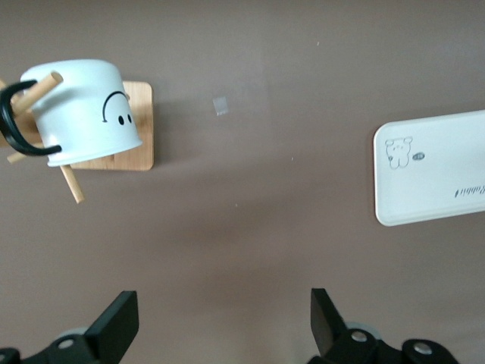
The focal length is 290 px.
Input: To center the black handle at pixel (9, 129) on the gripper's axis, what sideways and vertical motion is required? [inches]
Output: Left: 7.2 in and up: 4.0 in
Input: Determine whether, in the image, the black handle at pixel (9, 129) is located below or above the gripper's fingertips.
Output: Above
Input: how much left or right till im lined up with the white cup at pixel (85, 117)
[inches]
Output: Left: 5.5 in
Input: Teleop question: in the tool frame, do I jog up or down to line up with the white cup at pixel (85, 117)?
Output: Up
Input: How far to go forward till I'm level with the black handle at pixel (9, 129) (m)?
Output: 0.082 m
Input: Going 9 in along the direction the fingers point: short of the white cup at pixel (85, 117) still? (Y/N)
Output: N
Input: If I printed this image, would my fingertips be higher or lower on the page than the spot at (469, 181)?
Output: Lower
